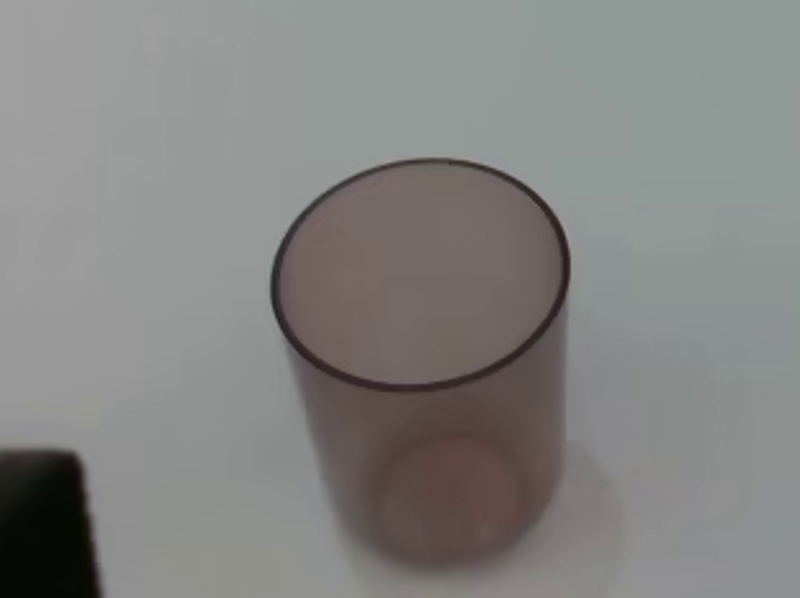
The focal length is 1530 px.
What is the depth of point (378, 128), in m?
0.516
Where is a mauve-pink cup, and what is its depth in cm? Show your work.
Pixel: (419, 286)
Edge pixels: (421, 159), (421, 563)
Size in pixels = 563 - 159 = 404 px
Real size ≈ 10.7 cm
Distance from the camera = focal length × real size / size in pixels = 1530 × 10.7 / 404 = 40.5 cm
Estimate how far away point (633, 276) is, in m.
0.473
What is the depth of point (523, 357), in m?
0.340
